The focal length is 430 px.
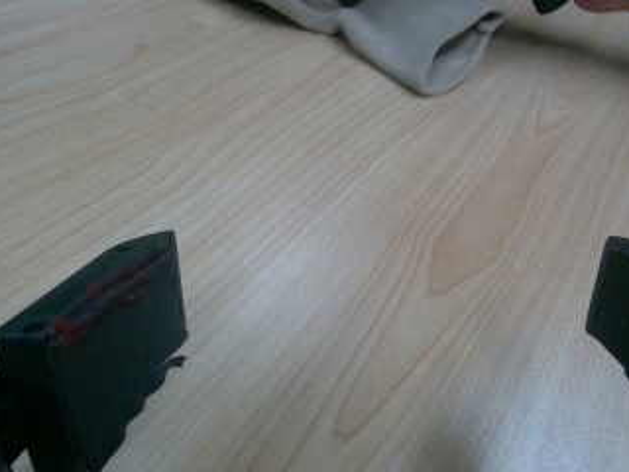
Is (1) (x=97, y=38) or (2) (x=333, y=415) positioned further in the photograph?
(1) (x=97, y=38)

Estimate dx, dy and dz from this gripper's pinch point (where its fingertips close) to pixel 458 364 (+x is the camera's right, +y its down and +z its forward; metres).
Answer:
(0.026, 0.033, 0.016)

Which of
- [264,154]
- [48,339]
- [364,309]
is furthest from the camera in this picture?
[264,154]

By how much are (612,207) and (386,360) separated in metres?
0.13

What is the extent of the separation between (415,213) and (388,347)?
0.06 metres

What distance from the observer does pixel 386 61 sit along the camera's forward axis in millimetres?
250

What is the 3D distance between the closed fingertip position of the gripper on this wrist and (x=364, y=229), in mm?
55

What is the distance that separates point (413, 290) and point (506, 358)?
0.120ft

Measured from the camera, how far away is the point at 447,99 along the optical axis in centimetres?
23.4

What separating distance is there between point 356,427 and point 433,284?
0.06 m

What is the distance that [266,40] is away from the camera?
27.4 centimetres

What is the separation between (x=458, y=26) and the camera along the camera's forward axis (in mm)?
244

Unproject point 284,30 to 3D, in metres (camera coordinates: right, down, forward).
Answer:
(-0.020, -0.137, 0.284)

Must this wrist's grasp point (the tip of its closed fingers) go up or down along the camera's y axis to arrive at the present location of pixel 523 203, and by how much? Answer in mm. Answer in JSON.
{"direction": "up", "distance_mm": 21}

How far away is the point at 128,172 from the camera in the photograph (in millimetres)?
183

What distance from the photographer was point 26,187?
175 millimetres

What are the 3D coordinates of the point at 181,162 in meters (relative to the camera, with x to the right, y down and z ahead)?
(-0.057, -0.032, 0.188)

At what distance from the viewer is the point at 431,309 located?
141 mm

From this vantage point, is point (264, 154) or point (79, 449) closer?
point (79, 449)

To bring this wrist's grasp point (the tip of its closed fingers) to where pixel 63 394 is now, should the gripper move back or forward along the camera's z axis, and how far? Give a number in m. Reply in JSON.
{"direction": "back", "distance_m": 0.054}

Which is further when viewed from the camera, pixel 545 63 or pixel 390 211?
pixel 545 63

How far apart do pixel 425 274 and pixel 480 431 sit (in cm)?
5.5

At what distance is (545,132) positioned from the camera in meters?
0.22

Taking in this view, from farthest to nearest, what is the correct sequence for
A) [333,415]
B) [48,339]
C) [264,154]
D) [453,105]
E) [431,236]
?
[453,105]
[264,154]
[431,236]
[333,415]
[48,339]

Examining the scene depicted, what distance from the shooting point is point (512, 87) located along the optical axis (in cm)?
24.7

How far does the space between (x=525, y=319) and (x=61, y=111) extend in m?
0.22

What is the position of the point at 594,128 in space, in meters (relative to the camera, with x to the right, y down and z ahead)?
(0.154, -0.059, 0.221)
